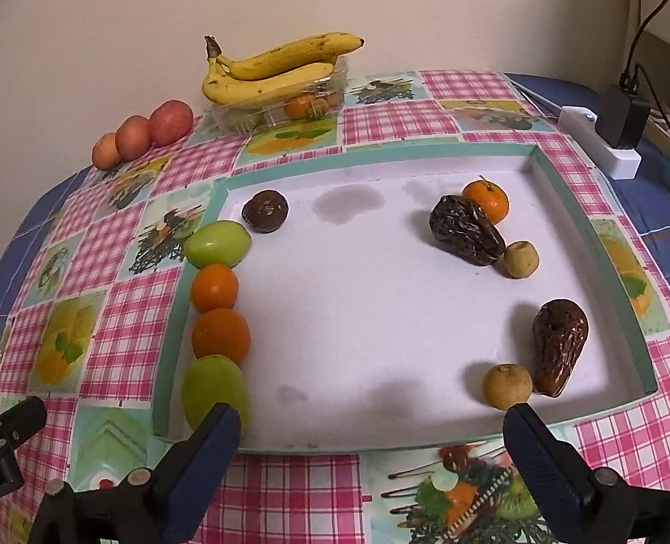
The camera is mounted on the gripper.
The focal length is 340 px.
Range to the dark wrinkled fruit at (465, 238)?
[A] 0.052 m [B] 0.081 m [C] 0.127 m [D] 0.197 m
D
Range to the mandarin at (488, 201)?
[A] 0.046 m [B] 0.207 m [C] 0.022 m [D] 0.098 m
B
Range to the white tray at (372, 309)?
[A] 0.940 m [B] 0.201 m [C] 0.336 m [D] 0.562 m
B
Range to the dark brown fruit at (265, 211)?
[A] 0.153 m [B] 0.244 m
B
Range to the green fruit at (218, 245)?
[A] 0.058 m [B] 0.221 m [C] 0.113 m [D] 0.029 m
B
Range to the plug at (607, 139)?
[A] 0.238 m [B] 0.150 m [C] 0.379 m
A
